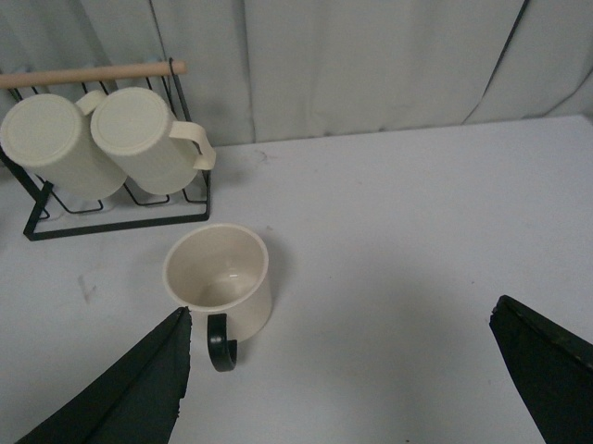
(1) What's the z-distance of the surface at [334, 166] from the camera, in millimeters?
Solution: 520 mm.
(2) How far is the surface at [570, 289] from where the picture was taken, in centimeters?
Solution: 39.3 cm.
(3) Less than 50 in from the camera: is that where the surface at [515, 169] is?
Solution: Yes.
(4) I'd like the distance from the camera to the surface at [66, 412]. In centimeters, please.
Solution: 6.3 cm.
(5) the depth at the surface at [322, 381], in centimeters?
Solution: 34.0 cm.
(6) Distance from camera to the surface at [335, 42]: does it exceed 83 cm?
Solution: No.
